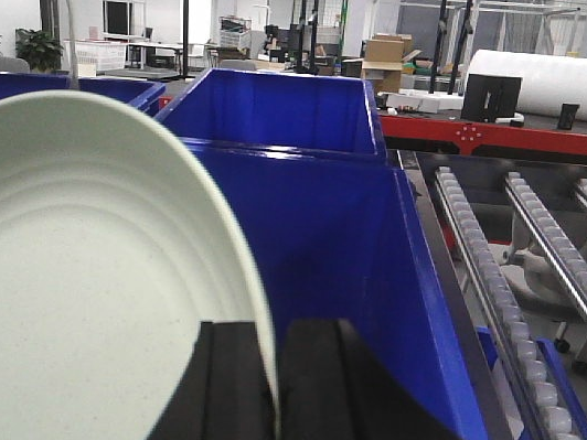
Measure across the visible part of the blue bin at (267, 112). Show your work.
Real span: about 33.9 cm
Edge pixels: (169, 104), (379, 121)
Span in the image = sqrt((379 - 169)^2 + (121 - 104)^2) = 211 px
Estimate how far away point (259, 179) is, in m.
0.736
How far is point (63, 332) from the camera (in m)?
0.183
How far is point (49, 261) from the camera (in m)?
0.187
